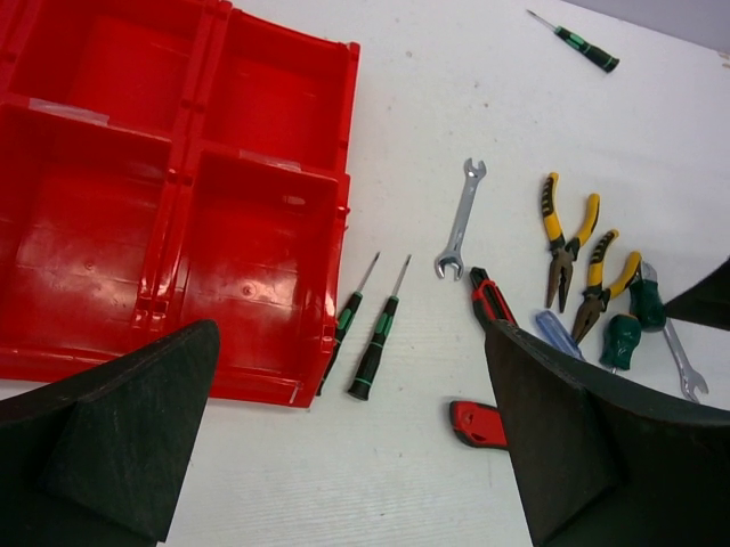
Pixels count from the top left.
Q: camera to point (71,333) distance pls
Reply in plain English.
A: I'd estimate 12.7 inches.
Q: Point (343,409) is how far from point (71,333)? Reply in plain English.
A: About 8.6 inches.
Q: Report the depth value at point (642,495). Reply in plain English.
A: Approximately 2.6 inches.
Q: How far does point (343,409) lie from the point of view of this shot? Reply in plain English.
A: 14.9 inches or so.
Q: Out of point (373,137) and point (78,158), which one is the farther away? Reply in plain English.
A: The more distant is point (373,137).
Q: Guess how far point (30,253) is from the lens. Reply in plain English.
A: 12.8 inches.
